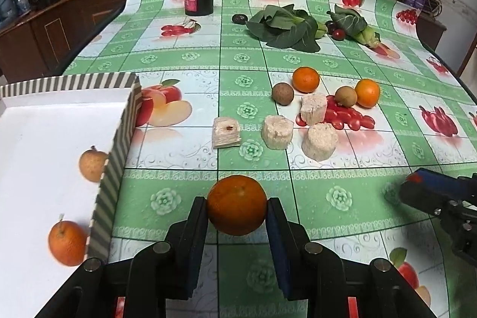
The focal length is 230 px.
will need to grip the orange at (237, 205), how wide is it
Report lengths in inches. 1.2 inches
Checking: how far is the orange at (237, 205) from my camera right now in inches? 4.3 inches
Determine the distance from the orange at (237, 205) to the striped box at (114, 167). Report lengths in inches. 3.9 inches
